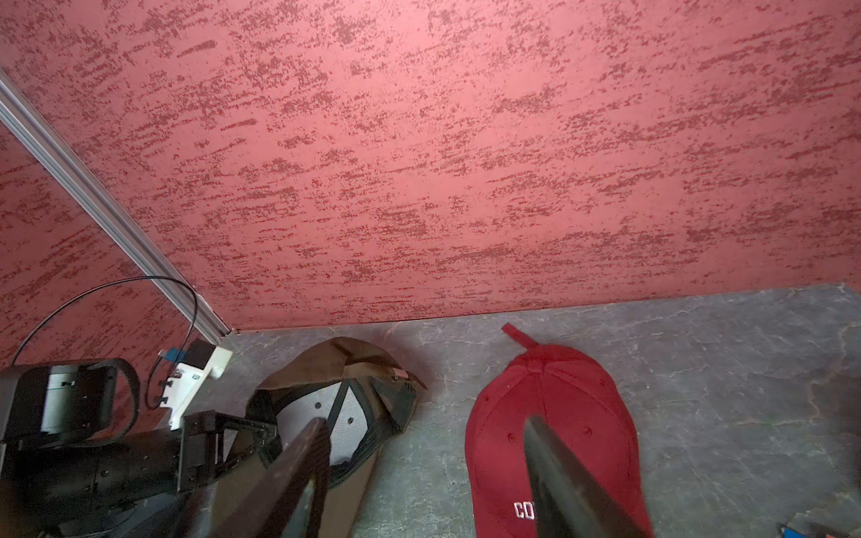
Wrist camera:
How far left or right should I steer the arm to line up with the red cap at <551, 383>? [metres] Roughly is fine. right 0.12
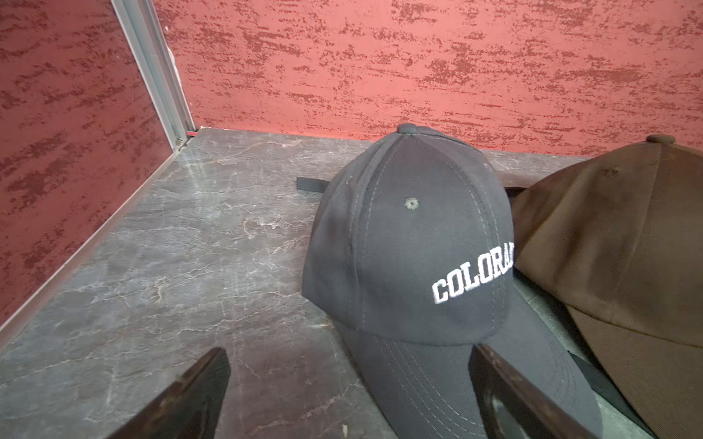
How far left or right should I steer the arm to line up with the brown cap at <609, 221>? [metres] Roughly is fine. right 0.19
